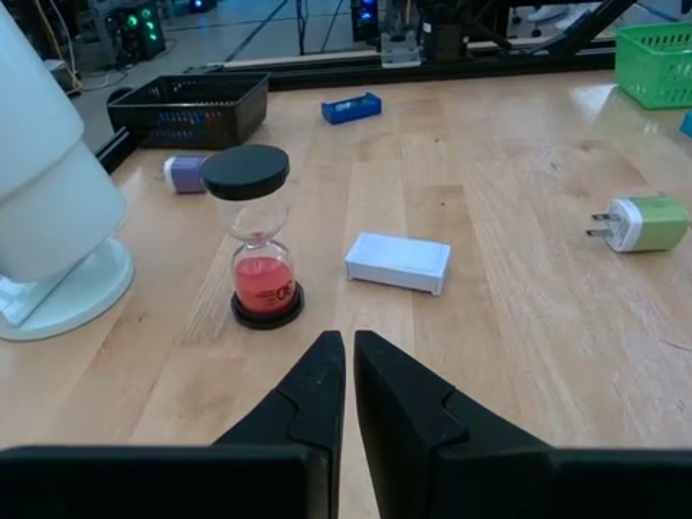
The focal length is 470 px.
After turning the image a quarter turn counterclockwise, would the white block at [391, 260] sit above or below the red-sand hourglass at [244, 173]? -> above
A point one quarter of the way from the green charger at [648, 221] toward the red-sand hourglass at [244, 173] lies on which side of the green charger at [648, 221], right or left? -> left
If the green charger at [648, 221] tows the white block at [391, 260] behind it, which way is the pair heading in the image, right or left? -> right
